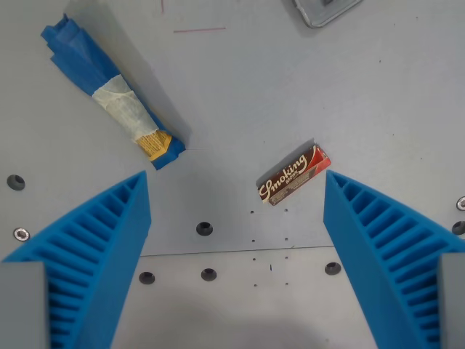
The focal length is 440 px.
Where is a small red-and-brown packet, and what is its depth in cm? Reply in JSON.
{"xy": [293, 177], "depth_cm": 42.5}
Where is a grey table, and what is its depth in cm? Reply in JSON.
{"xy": [239, 94], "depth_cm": 41.2}
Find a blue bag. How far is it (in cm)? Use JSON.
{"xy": [113, 91], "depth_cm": 37.8}
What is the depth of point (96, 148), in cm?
43.4
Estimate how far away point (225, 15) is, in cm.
38.2
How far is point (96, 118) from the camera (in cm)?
42.0
